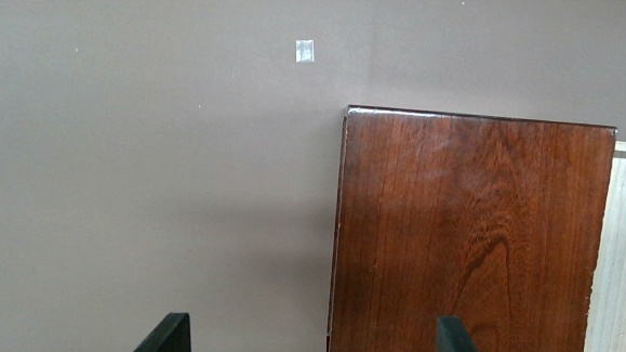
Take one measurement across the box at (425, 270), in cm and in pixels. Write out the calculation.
Real size ≈ 25.7 cm
Opposite edges: (332, 263), (592, 284)
Apparent size = √((592 - 332)² + (284 - 263)²) = 261 px
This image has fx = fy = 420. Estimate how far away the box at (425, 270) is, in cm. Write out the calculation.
Depth = focal length · real size / apparent size = 420 · 25.7 / 261 = 41.4 cm
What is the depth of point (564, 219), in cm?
40.2
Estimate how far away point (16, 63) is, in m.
0.58
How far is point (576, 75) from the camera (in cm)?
59.7
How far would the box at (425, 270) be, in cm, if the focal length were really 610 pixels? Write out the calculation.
Depth = focal length · real size / apparent size = 610 · 25.7 / 261 = 60.1 cm
